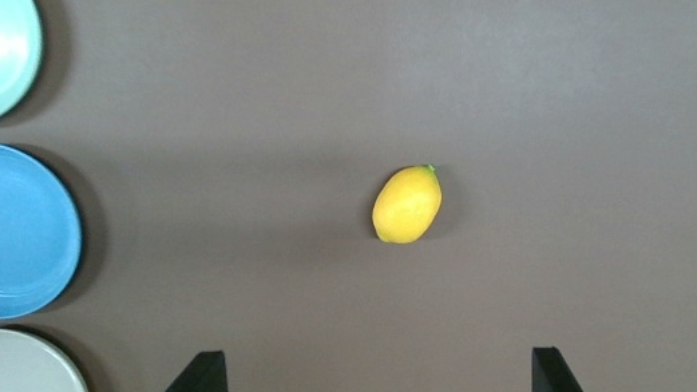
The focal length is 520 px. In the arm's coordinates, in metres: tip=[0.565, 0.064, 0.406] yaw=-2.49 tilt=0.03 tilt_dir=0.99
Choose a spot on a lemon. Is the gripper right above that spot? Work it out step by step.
Lemon: pixel (407, 205)
Going straight down, the gripper lands at: (413, 181)
Offset right in the picture ≈ -0.005 m
Offset up in the picture ≈ -0.024 m
Picture right, in the arm's axes = (cos(yaw), sin(yaw)) = (cos(-2.49), sin(-2.49)) = (-0.795, -0.606)
Picture up, in the arm's axes = (-sin(yaw), cos(yaw)) = (0.606, -0.795)
Move = offset right × picture right + offset up × picture up = -0.005 × (-0.795, -0.606) + (-0.024) × (0.606, -0.795) = (-0.011, 0.022) m
New position = tip + move = (0.565, 0.064) + (-0.011, 0.022) = (0.554, 0.086) m
Distance to move = √((-0.011)² + 0.022²) = 0.025 m
Lined up (within 0.02 m)? 0.025 ≥ 0.02, so no
